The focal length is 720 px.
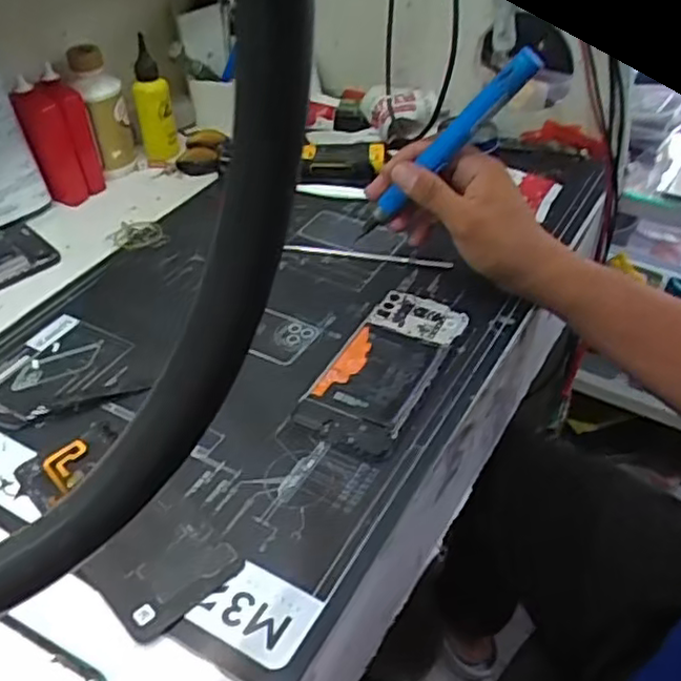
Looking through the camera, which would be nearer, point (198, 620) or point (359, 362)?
point (198, 620)

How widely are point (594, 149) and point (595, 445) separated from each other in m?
0.683

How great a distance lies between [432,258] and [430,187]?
9.3cm

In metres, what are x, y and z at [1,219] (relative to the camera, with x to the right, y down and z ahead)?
(-0.303, -0.109, 0.644)

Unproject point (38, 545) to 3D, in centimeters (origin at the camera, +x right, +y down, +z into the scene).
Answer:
(-7.6, 5.2, 18.2)

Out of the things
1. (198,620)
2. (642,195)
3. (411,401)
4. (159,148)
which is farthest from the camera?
(642,195)

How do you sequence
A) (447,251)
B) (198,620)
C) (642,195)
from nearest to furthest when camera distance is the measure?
(198,620), (447,251), (642,195)

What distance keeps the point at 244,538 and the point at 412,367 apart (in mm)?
169

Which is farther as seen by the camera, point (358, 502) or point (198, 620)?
point (358, 502)

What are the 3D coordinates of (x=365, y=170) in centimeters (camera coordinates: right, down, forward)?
(2.4, -16.4, 69.7)

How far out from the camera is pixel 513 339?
21.00 inches

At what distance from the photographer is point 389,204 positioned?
0.562 meters

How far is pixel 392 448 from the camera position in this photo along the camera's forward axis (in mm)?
451

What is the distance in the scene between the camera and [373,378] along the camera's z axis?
493 mm

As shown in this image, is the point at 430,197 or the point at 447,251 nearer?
the point at 430,197

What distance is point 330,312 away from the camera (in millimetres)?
554

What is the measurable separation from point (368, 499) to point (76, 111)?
0.447 m

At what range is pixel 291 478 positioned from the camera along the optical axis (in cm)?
44.3

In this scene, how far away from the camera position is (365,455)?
1.472ft

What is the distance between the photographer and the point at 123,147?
28.05 inches

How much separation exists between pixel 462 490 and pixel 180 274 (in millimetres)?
287

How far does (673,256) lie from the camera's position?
1958mm

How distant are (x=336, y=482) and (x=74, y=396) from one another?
7.54 inches
